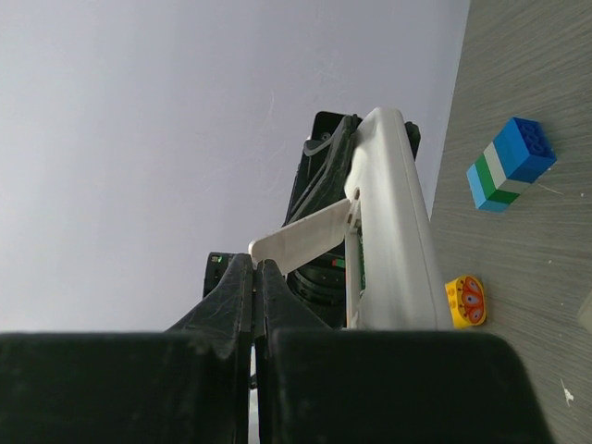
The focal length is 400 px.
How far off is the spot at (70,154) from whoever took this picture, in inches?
approx. 26.2in
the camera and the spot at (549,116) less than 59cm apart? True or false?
true
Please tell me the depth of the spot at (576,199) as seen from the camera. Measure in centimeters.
approx. 41.3cm
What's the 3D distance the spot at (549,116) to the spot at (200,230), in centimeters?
approx. 53.5cm
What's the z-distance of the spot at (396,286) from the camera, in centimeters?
approx. 11.6cm
